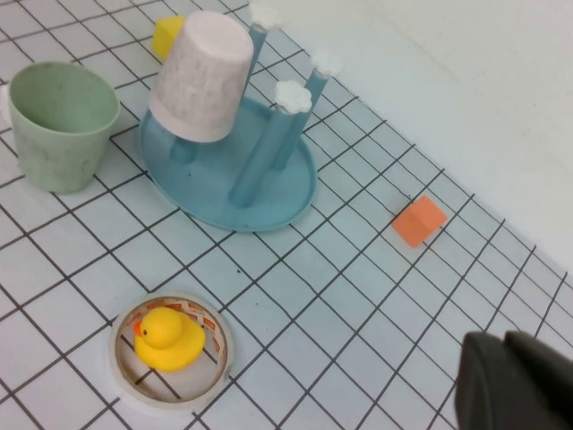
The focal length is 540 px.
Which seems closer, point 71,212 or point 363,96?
point 71,212

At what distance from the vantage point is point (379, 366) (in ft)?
1.564

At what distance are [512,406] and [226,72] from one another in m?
0.367

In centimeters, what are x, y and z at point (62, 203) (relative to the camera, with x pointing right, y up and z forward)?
(-17.8, 1.5, 44.7)

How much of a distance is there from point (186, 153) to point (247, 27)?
0.850ft

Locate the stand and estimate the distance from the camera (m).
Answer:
[269, 198], 0.534 m

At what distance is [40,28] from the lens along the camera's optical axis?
1.802ft

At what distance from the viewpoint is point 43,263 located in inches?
16.24

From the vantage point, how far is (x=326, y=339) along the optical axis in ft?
1.543

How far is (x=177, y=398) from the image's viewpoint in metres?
0.392

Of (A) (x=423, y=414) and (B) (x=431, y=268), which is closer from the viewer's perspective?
(A) (x=423, y=414)

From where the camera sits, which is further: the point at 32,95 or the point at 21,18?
the point at 21,18

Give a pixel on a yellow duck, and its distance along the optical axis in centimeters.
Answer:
(167, 339), 37.5 centimeters

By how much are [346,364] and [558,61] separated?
1.232 feet

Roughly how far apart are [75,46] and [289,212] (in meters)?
0.276

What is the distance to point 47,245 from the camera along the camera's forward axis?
0.422m

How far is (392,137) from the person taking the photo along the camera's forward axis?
0.676 meters

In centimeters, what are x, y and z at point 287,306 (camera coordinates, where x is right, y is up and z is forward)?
(0.7, -7.4, 47.4)

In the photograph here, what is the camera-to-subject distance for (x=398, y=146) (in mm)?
672
